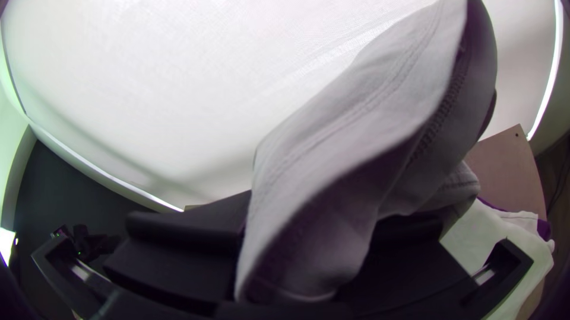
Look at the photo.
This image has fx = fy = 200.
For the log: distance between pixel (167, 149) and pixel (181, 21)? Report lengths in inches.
15.7 in.

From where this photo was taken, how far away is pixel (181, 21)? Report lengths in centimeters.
21.5 cm.

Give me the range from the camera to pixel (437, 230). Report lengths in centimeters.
4.1 cm.

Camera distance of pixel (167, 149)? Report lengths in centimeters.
50.5 cm.

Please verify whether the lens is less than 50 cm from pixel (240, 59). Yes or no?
Yes.

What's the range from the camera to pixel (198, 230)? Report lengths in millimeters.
39 mm.

